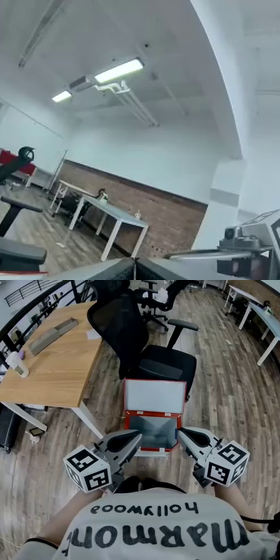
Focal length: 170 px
- what is distance of point (241, 66) to the camera
- 1.81 m
- Of point (146, 172) and point (82, 262), which is a longer way from the camera?
- point (146, 172)
- quick q: point (109, 106) under 10 m from the cam? Answer yes or no.
- yes
- What is the direct line distance between point (146, 172) and point (82, 262)?
- 2.04 m
- How far is point (267, 276) from me, looking through this camera?
- 0.14 m
- Relative to the camera, is point (235, 207) farther off than point (124, 227)? Answer yes or no.
- no
